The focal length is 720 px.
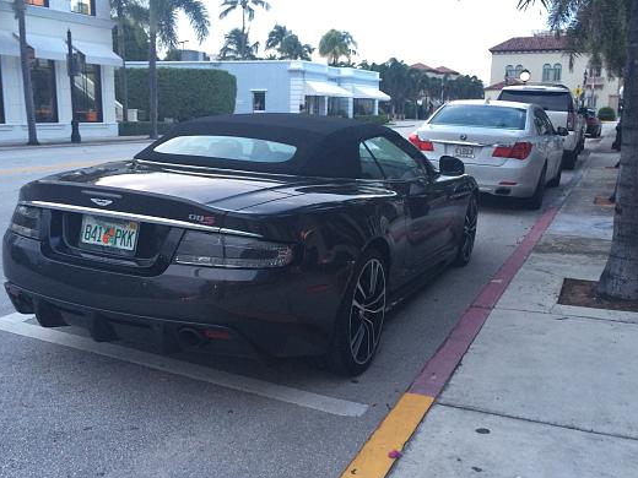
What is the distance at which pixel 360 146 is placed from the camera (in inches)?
194

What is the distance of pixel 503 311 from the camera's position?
5626 mm

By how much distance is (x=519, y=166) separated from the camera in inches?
402

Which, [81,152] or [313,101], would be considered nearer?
[81,152]

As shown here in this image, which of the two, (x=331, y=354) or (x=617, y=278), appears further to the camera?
(x=617, y=278)

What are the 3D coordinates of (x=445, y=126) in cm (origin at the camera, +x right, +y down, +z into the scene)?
(187, -166, 1061)

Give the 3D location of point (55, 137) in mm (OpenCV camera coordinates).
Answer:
(-11742, -4515, 31780)

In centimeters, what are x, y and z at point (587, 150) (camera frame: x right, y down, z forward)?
(952, -316, 2562)

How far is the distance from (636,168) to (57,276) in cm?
438

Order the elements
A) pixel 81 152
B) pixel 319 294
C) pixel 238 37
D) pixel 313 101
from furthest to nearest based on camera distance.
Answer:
pixel 238 37, pixel 313 101, pixel 81 152, pixel 319 294

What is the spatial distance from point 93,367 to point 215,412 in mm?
994

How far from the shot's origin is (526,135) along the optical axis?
1028 cm

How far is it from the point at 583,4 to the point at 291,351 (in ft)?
30.1

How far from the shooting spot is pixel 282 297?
361cm

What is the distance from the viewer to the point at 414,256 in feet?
17.2

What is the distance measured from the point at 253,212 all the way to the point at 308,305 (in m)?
0.58

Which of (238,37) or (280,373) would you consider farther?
(238,37)

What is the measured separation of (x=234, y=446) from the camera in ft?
11.3

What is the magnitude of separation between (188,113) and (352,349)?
4138 cm

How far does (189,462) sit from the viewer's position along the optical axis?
327 cm

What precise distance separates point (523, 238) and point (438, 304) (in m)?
3.35

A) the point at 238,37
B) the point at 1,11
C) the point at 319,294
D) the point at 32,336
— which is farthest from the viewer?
the point at 238,37

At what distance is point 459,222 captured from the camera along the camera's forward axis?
6.56m
